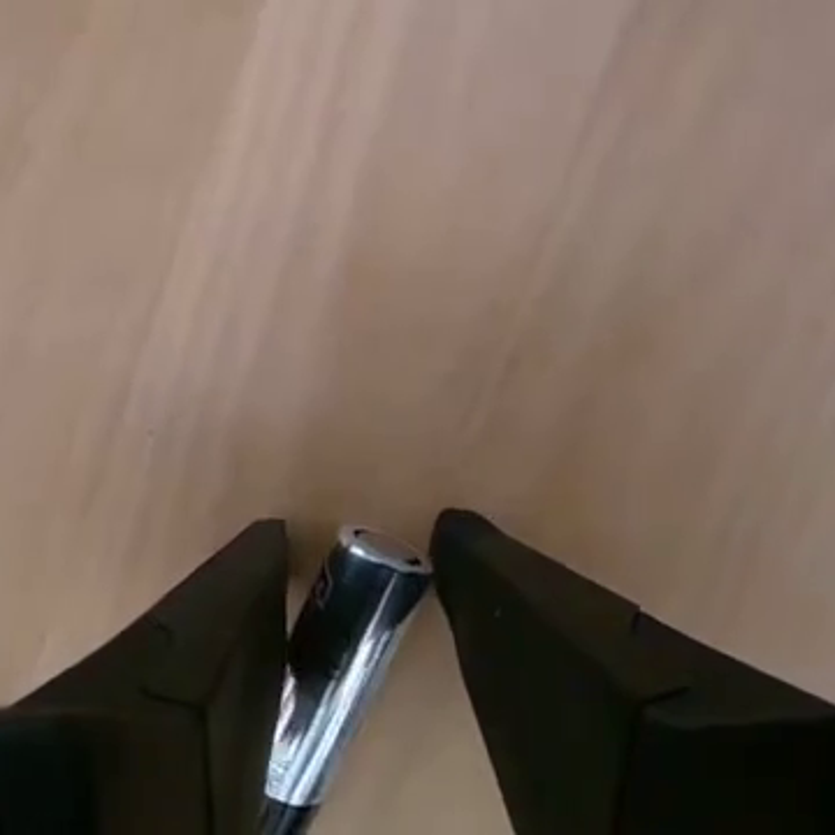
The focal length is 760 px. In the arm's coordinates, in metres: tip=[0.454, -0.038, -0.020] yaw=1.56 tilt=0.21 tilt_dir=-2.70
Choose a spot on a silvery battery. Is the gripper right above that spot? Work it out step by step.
Silvery battery: pixel (353, 625)
Spot straight below the gripper: (382, 556)
Error right in the image ~ -0.003 m
Error up in the image ~ 0.001 m
Image right, in the arm's axes = (cos(yaw), sin(yaw)) = (cos(1.56), sin(1.56)) = (0.011, 1.000)
Image up, in the arm's axes = (-sin(yaw), cos(yaw)) = (-1.000, 0.011)
Move = error right * image right + error up * image up = -0.003 * (0.011, 1.000) + 0.001 * (-1.000, 0.011) = (-0.001, -0.003) m
New position = tip + move = (0.454, -0.038) + (-0.001, -0.003) = (0.453, -0.041) m
Distance to move = sqrt((-0.001)**2 + (-0.003)**2) = 0.003 m
Lined up (within 0.02 m)? 0.003 < 0.02, so yes
